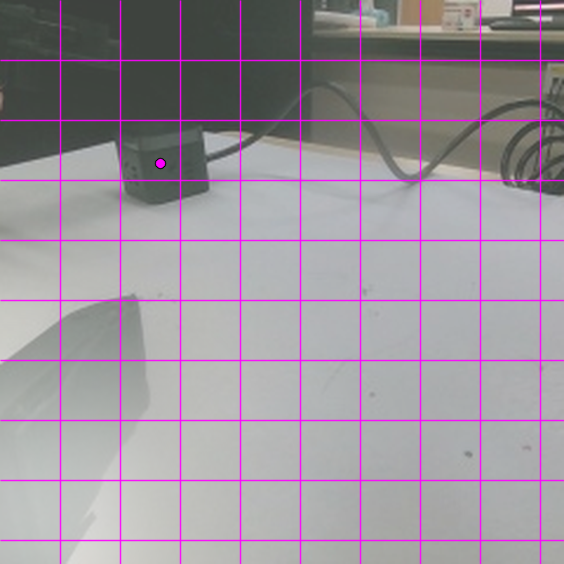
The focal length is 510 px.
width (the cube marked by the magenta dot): 0.070 metres.
